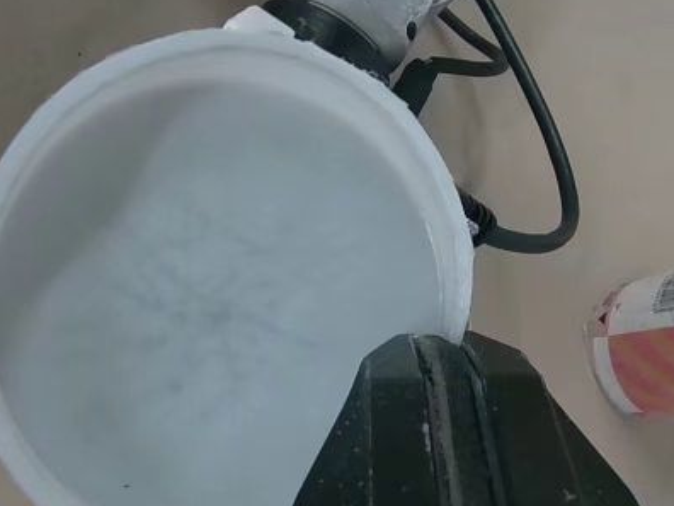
[request] What is the distance between the point at x=543, y=459 and the lid at pixel x=199, y=341, measured point to point, in centimetres?
[reply] 7.0
[request] I'd like to know the distance between the point at x=383, y=288 and the point at x=114, y=67. Measure in centimetres.
[reply] 5.3
[request] So how far away from us is the point at x=543, y=459 in this picture, in centimetres?
[reply] 6.2
[request] Camera-wise, the lid at pixel x=199, y=341 or the point at x=373, y=450, which is closer?
[reply] point at x=373, y=450
[request] Can you tell how far the point at x=383, y=288 is from the camera, in centimetres?
[reply] 11.3
[request] Estimate depth: the point at x=438, y=290. Measure in centimetres.
[reply] 10.7
[request] Let me know the depth of the point at x=193, y=196. Measure in centimetres.
[reply] 11.5
